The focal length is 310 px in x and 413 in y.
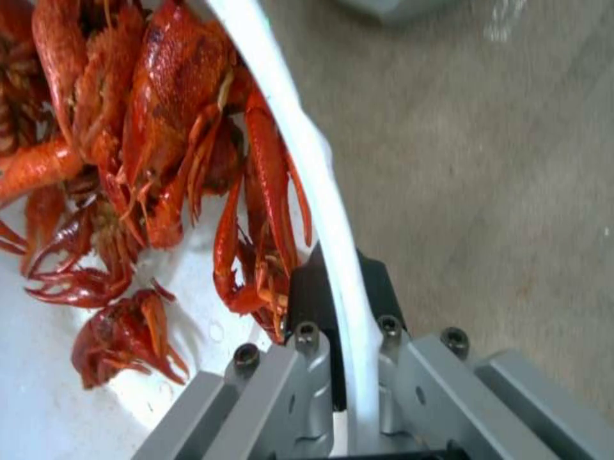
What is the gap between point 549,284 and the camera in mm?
632

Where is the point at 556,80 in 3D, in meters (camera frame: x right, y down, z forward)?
(0.469, -0.213, 0.587)

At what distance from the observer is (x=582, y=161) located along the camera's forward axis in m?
0.595

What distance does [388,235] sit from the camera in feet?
2.256

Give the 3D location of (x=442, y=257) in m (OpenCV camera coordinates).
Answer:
(0.290, 0.043, 0.669)

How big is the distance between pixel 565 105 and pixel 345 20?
43.9 centimetres

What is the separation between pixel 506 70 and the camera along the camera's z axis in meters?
0.601

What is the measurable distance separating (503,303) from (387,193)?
0.967ft

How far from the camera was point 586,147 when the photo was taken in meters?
0.592

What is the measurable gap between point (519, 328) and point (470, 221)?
0.199 m

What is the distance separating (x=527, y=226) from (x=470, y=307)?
6.52 inches

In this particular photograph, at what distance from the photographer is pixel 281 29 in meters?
0.681

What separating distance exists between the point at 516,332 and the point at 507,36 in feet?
1.471

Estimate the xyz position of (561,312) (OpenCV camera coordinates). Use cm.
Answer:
(52.0, 12.5, 63.6)

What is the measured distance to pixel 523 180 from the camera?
2.018 ft

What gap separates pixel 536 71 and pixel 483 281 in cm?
32.1

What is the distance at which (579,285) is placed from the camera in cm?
62.5

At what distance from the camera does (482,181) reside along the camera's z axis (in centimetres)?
63.2
